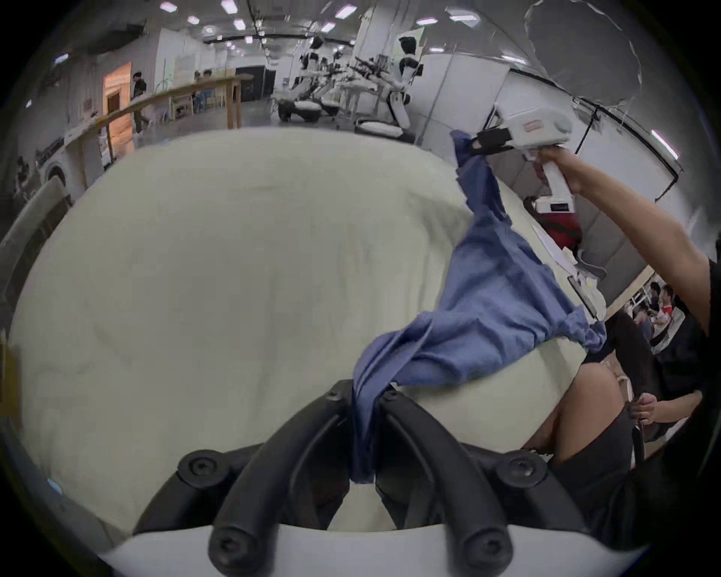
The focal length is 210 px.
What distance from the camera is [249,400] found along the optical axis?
0.485 ft

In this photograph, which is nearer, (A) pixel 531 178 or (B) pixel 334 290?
(B) pixel 334 290

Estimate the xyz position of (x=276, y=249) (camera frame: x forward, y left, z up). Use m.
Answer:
(0.257, 0.108, 0.050)

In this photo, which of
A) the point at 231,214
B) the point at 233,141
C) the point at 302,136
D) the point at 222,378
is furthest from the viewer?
the point at 302,136

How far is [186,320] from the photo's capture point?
0.565 feet

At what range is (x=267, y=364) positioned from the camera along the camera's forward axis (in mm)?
171

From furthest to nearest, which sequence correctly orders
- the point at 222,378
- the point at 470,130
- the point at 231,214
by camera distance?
the point at 470,130, the point at 231,214, the point at 222,378

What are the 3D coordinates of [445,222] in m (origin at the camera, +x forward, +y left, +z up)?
(0.411, -0.179, 0.139)

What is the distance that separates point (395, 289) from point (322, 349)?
0.115 m

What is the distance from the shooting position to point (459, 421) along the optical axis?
170 mm

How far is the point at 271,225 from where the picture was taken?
28.4 centimetres

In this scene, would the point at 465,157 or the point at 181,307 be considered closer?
the point at 181,307

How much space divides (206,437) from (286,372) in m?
0.096

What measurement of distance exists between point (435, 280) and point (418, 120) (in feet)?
12.382

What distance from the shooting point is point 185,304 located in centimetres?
18.2

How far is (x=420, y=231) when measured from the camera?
1.173 ft

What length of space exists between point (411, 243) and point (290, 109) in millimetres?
3568

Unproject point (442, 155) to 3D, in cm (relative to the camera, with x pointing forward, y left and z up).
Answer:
(256.7, -118.4, 193.7)

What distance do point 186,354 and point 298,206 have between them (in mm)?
275

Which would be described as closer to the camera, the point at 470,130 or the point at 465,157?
the point at 465,157

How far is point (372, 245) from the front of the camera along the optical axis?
0.304 metres

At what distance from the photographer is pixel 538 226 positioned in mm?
678

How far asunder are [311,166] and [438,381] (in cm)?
50.8
